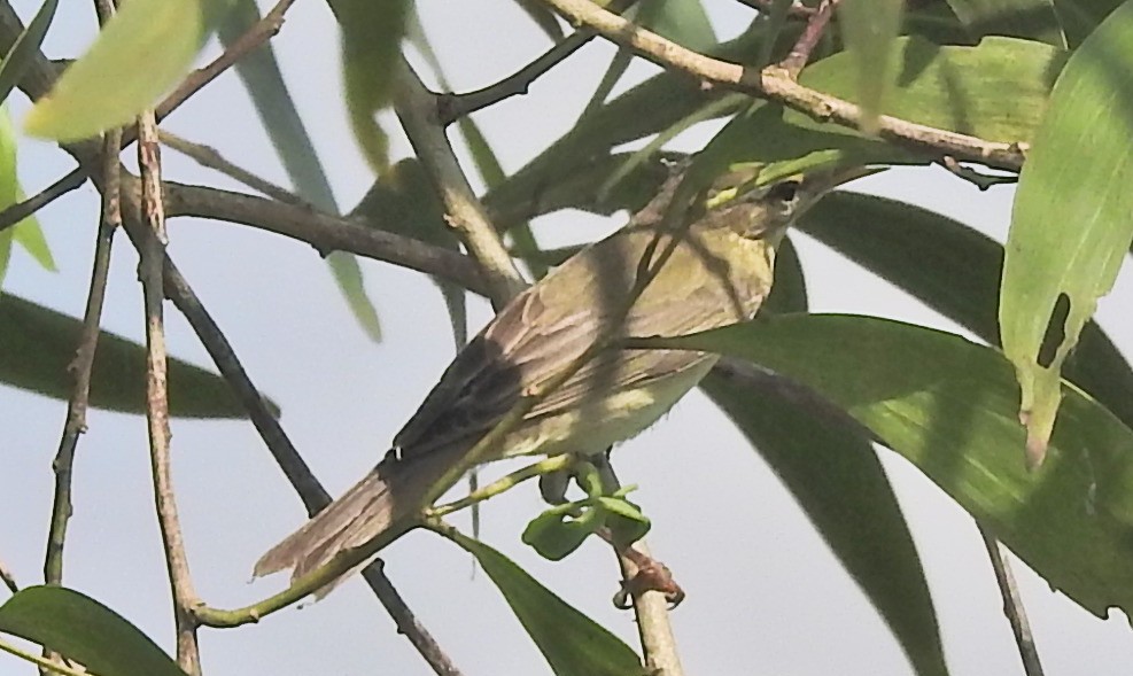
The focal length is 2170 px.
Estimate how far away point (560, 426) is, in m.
0.474
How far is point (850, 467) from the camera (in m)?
0.443
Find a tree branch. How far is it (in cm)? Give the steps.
Position in the image: (161, 395)
Opposite edges: (142, 115), (193, 675)
Apparent span = sqrt((193 - 142)^2 + (675 - 115)^2) = 562 px
Actual span ≈ 8.7 cm
Distance = focal length * actual span / apparent span = 2170 * 8.7 / 562 = 33.6 cm
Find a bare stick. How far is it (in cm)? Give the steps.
Position in the image: (85, 360)
Opposite edges: (51, 581), (119, 133)
Apparent span = sqrt((119 - 51)^2 + (581 - 133)^2) = 453 px
Actual span ≈ 7.0 cm
Distance = focal length * actual span / apparent span = 2170 * 7.0 / 453 = 33.5 cm
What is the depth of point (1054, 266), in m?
0.257
